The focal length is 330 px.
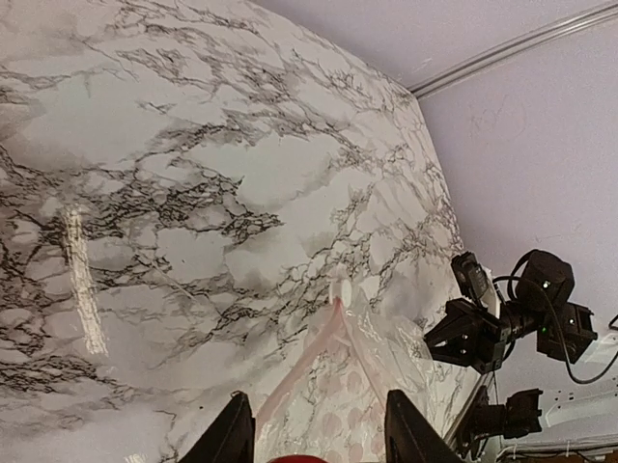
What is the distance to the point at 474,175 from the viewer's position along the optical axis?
2.363 feet

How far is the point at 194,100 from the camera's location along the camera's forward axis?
262 mm

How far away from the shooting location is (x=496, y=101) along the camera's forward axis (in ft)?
2.170

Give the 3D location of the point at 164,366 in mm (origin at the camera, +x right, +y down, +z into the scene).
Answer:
(-101, 86, 191)

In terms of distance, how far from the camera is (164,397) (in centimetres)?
18.4

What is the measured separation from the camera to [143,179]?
213 millimetres

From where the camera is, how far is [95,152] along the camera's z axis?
0.615ft

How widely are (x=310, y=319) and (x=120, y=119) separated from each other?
0.240 metres

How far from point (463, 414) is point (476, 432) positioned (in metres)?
0.057

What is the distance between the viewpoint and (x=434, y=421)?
432 millimetres

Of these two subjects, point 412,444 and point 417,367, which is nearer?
point 412,444

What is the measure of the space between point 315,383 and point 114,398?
0.178 meters

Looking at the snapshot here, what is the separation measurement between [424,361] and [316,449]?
0.654 ft

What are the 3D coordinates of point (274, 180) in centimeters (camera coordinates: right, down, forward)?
(-3.9, -5.6, 31.2)

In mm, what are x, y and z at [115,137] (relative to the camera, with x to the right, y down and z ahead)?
(-147, -74, 201)

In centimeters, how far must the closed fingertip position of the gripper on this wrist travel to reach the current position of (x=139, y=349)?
14.7

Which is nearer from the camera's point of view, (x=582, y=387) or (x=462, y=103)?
(x=582, y=387)

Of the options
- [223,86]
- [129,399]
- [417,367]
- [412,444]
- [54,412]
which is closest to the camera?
[412,444]

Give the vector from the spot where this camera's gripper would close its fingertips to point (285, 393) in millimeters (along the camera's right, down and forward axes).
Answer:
(-26, 79, 162)

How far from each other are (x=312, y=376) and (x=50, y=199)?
25.5 centimetres

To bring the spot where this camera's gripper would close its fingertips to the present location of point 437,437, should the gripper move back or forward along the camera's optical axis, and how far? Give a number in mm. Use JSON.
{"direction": "back", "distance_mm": 29}

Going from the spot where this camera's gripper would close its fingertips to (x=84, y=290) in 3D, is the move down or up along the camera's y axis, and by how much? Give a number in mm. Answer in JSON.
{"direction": "up", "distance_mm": 20}

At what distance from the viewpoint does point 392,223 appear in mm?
466

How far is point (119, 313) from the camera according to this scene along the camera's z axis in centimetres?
17.9

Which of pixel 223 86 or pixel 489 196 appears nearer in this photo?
pixel 223 86

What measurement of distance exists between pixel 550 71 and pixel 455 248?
19.58 inches

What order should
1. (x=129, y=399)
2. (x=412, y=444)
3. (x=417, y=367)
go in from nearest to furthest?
(x=412, y=444) < (x=129, y=399) < (x=417, y=367)
